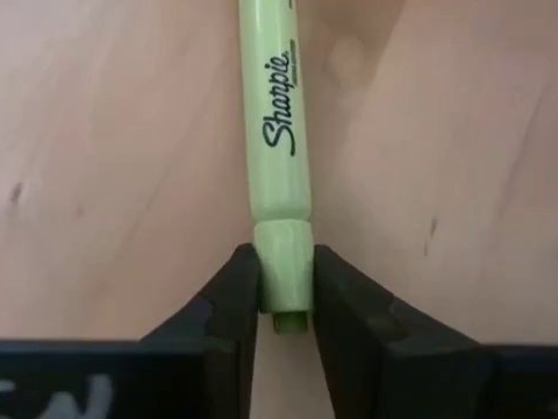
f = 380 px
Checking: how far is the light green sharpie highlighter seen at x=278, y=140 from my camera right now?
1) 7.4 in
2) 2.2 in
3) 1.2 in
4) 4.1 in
4) 4.1 in

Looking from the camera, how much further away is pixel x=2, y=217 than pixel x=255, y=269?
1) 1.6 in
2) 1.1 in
2) 1.1 in

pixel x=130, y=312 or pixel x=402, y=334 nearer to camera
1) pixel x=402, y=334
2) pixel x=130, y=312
1) pixel x=402, y=334

